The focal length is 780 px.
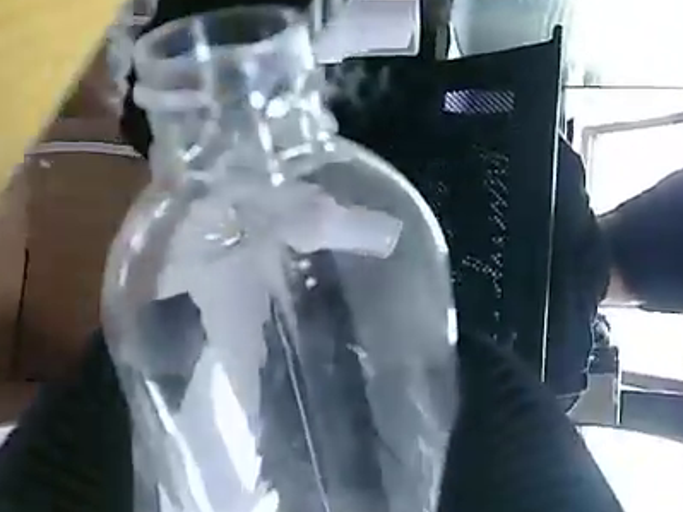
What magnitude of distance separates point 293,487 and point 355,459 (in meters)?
0.011

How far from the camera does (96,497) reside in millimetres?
94

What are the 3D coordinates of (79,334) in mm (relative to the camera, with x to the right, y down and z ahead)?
(-100, 30, 295)

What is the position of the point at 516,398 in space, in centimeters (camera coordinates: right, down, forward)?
(2.5, 2.0, 11.2)

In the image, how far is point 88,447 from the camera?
102mm

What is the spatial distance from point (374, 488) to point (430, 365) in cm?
2.1

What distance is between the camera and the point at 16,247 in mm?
308

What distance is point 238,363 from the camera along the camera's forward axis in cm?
11.6

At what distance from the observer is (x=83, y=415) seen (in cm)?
10.8

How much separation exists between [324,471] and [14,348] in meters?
0.227

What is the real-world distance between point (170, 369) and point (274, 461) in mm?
22

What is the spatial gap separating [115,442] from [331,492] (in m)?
0.036

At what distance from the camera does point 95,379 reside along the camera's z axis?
11.7 centimetres

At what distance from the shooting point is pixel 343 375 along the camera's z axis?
0.116m

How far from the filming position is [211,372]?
0.117 metres

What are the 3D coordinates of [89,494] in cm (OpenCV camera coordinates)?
(-3.1, 2.9, 9.5)

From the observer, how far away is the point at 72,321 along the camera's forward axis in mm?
297
